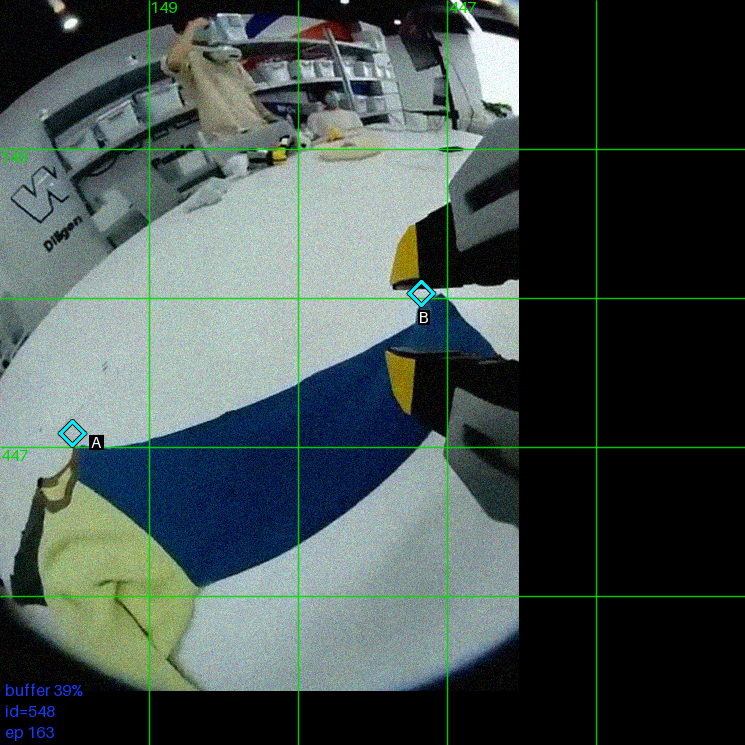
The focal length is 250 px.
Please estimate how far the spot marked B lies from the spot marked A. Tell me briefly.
It's about 0.469 m.
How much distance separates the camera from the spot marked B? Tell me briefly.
0.211 m or so.
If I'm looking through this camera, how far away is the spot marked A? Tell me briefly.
0.268 m or so.
